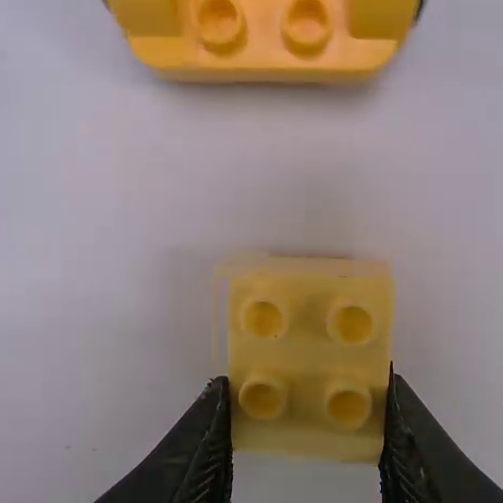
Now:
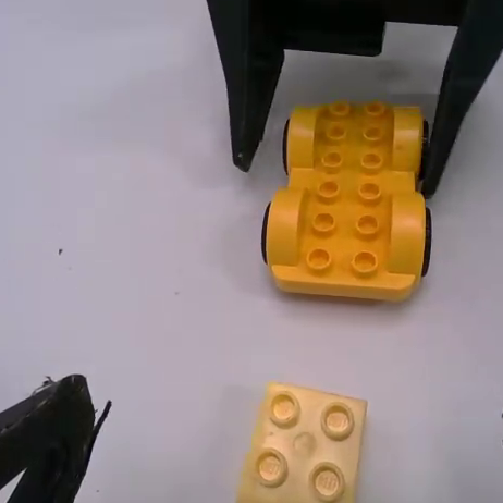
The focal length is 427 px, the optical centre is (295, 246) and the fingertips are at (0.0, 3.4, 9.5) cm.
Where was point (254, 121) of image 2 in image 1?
out of view
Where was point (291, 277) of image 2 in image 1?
[171, 60]
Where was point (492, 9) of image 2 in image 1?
out of view
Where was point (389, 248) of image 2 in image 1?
out of view
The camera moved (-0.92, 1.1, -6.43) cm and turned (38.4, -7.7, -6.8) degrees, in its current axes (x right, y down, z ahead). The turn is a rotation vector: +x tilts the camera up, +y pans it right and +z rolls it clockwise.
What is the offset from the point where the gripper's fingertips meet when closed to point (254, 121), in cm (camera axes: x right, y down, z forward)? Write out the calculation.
Same point in image 1: out of view, so can't triangulate
Depth by eye: about 17.7 cm
Right of the camera = (x - centre x) * depth / focal length = (254 - 295) * 17.7 / 427 = -1.7 cm
Down from the camera = (y - centre y) * depth / focal length = (121 - 246) * 17.7 / 427 = -5.2 cm
From the fingertips = (right, down, depth) - fingertips = (-1.7, -5.2, 17.7) - (0.0, 3.4, 9.5) = (-1.7, -8.6, 8.2) cm
Is that point where the fingertips would close? no
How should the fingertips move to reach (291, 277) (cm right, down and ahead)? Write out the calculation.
Same point in image 1: (171, 60)
Lens distortion: small
With the camera's turn undone = (171, 60) rotated by (-38.4, 7.7, 6.8) degrees = (243, 351)
Parallax in y = 351 - 277 = 74 px
Pixels from centre = 351 - 246 = 105 px
Depth = (focal length * move down - pixels from centre * move ahead) / parallax = (427 * 1.1 - 105 * (-6.43)) / 74 = (469.7 - (-675.15)) / 74 = 1144.85 / 74 = 15.5 cm
Right of the camera = (x - centre x) * depth / focal length = (291 - 295) * 15.5 / 427 = -0.1 cm
Down from the camera = (y - centre y) * depth / focal length = (277 - 246) * 15.5 / 427 = 1.1 cm
From the fingertips = (right, down, depth) - fingertips = (-0.1, 1.1, 15.5) - (0.0, 3.4, 9.5) = (-0.1, -2.3, 6.0) cm
Is that point where the fingertips would close? no
